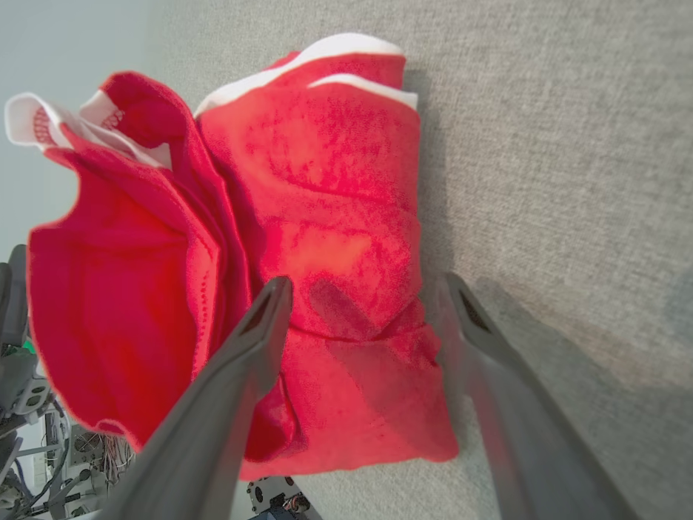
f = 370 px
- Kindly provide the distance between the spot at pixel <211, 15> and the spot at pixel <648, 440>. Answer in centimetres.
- Approximately 29.2 cm.
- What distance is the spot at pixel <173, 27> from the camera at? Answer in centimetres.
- Approximately 27.6 cm.
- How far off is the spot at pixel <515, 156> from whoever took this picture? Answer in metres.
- Approximately 0.099 m.
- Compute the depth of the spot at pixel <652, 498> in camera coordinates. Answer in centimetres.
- Approximately 8.0 cm.
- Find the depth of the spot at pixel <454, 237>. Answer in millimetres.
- Approximately 112 mm.
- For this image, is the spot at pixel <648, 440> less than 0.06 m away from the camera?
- No.
